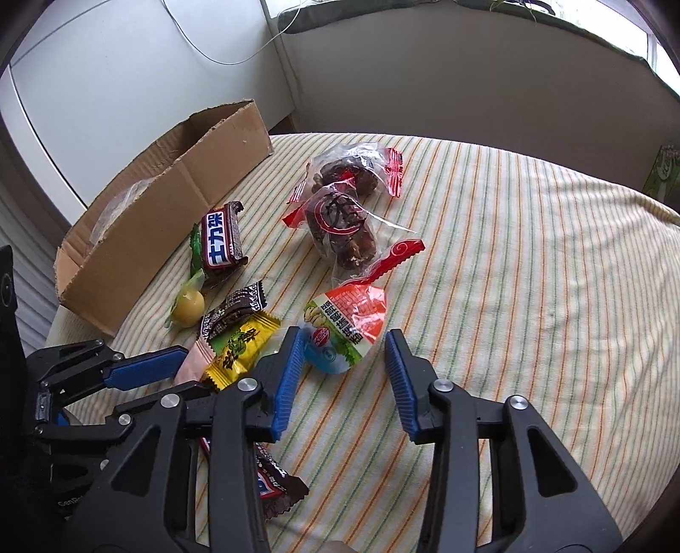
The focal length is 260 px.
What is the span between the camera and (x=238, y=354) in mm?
118

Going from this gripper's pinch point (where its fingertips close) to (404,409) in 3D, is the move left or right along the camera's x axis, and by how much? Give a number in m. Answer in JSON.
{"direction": "right", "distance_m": 0.020}

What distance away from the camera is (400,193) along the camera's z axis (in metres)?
0.185

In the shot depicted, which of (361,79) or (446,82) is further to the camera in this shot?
(361,79)

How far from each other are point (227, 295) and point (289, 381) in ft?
0.321

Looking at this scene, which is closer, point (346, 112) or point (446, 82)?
point (446, 82)

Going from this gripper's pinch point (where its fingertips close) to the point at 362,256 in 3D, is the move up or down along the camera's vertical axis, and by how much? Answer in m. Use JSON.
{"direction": "up", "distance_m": 0.043}

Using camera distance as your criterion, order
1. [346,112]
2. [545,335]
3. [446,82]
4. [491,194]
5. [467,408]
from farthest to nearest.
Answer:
1. [346,112]
2. [446,82]
3. [491,194]
4. [545,335]
5. [467,408]

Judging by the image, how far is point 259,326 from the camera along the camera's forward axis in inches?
5.21

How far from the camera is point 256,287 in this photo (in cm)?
15.0

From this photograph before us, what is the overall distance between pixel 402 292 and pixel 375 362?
4.1cm

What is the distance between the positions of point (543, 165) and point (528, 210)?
0.261 ft

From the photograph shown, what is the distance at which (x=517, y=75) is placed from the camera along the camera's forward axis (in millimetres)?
361

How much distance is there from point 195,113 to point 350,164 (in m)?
0.268

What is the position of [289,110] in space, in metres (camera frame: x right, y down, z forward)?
(-0.158, -0.479, 0.680)

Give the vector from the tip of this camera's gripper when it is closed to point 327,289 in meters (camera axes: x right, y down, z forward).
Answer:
(-0.009, -0.024, 0.022)

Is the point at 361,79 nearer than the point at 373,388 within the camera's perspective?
No

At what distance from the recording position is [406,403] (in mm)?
77

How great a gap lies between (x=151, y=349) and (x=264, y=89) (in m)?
0.683

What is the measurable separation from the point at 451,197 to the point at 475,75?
0.507 m

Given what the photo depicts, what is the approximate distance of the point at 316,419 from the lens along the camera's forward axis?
0.109 meters

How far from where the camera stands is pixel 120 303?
156 mm

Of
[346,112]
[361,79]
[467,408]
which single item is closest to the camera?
[467,408]

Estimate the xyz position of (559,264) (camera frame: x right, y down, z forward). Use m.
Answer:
(0.140, -0.002, 0.125)

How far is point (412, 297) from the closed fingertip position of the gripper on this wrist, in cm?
4.4

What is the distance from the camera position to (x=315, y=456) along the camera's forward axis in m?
0.098

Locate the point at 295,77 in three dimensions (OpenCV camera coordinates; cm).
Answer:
(-13.3, -54.9, 59.7)
